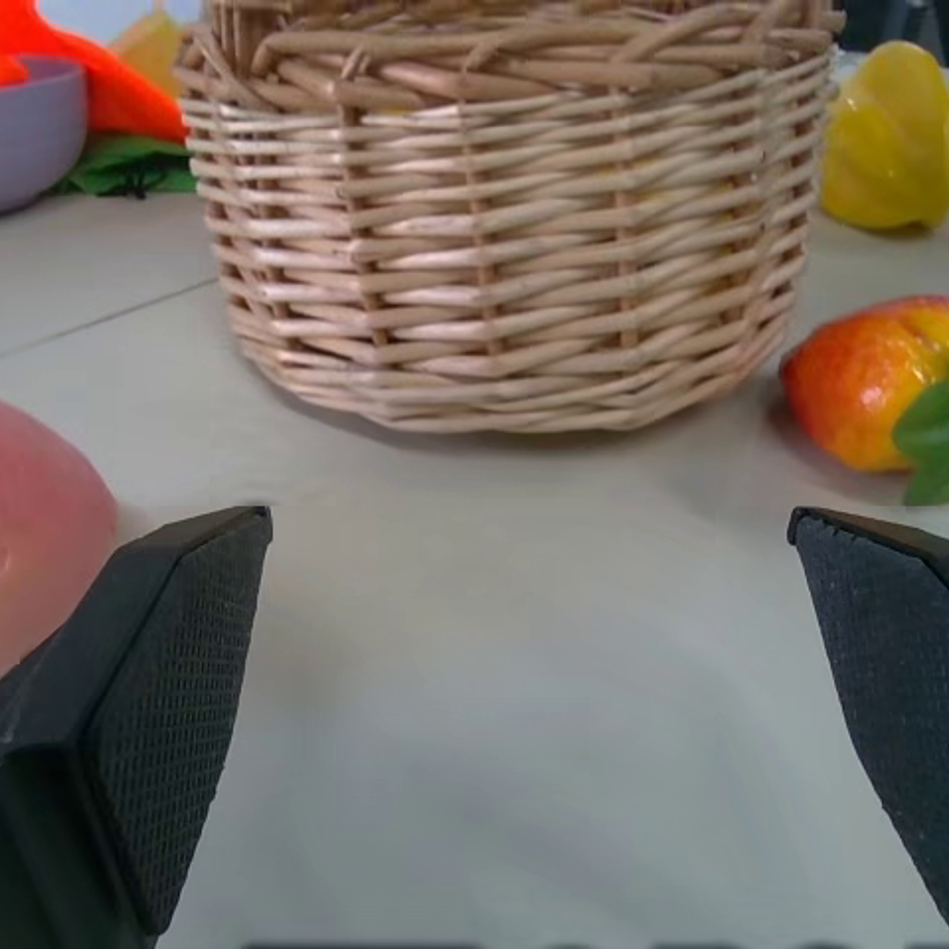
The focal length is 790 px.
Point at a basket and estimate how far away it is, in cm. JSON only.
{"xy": [513, 220], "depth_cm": 18.2}
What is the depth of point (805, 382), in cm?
21.7
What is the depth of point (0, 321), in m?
0.298
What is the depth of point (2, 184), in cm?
35.1
